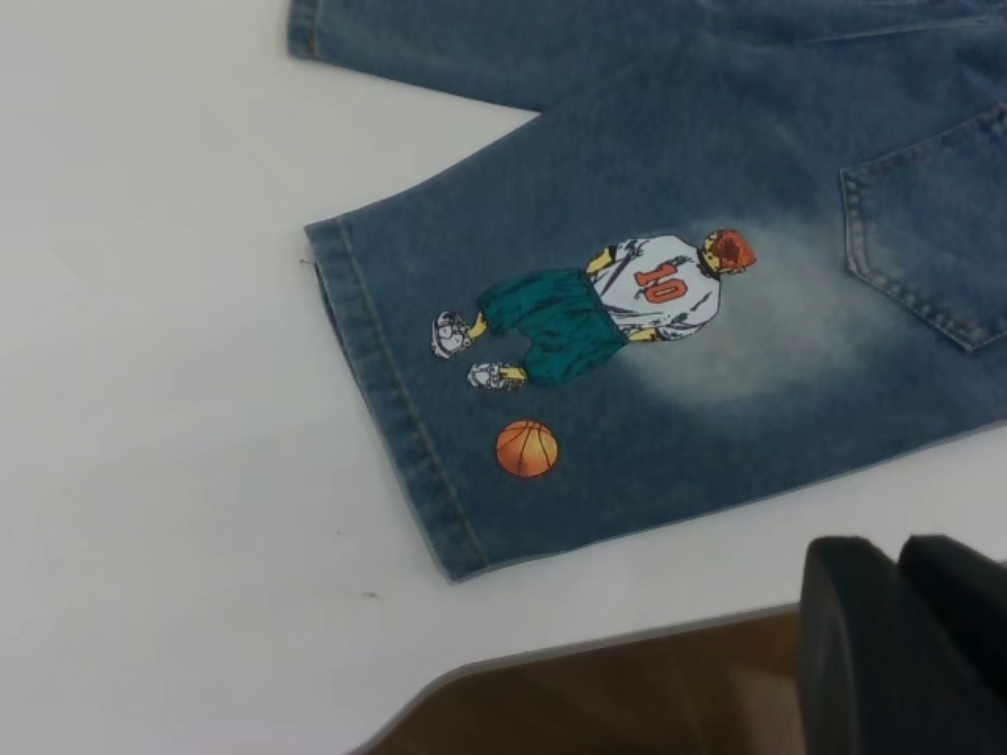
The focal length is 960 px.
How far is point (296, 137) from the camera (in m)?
0.463
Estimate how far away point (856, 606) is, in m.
0.105
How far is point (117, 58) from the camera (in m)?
0.472
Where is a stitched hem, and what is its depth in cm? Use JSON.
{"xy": [438, 510], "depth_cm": 39.5}
